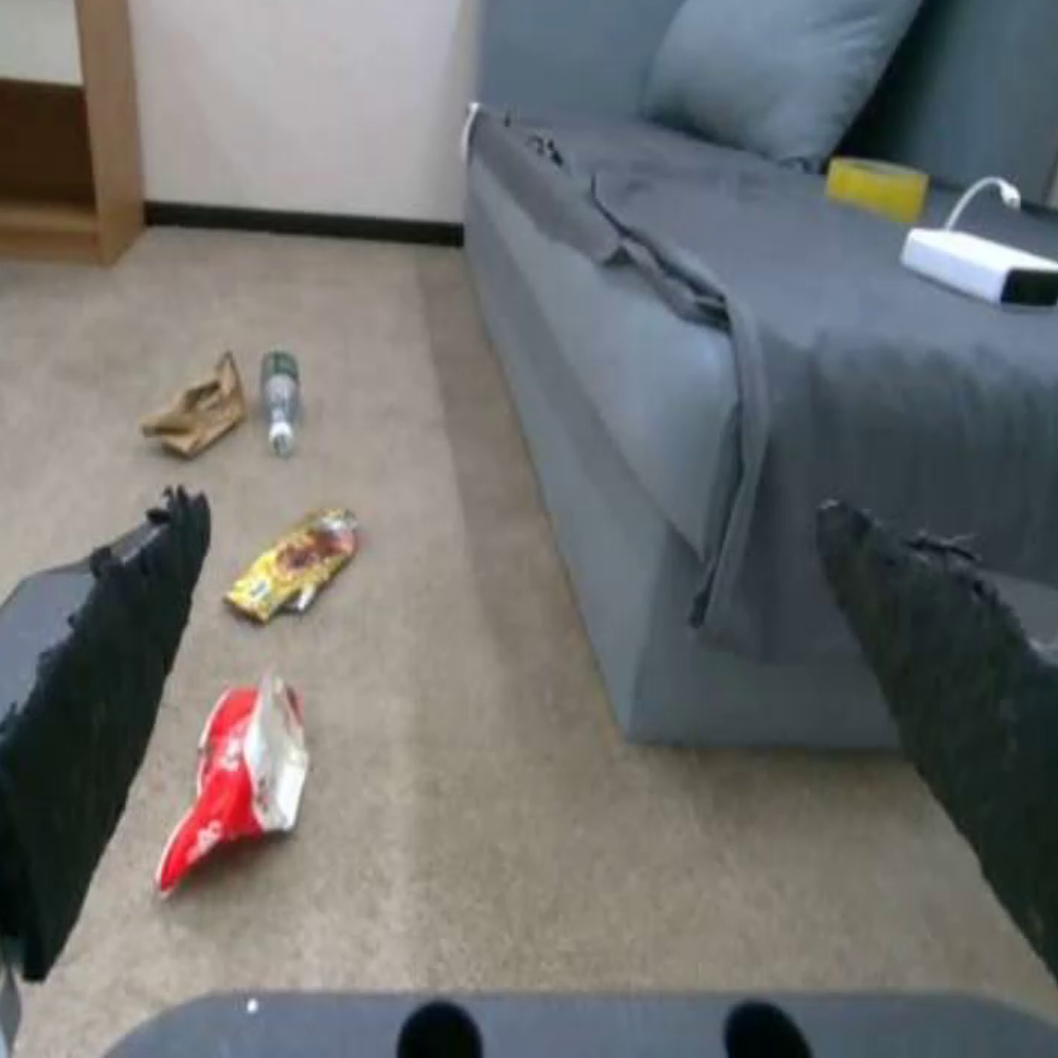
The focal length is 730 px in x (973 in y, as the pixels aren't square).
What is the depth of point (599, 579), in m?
0.73
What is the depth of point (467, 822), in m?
0.59
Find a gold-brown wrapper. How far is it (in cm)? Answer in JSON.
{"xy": [297, 561], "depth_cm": 80.4}
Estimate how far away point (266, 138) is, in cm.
181.1
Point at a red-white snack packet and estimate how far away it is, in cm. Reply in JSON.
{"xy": [239, 784], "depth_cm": 52.0}
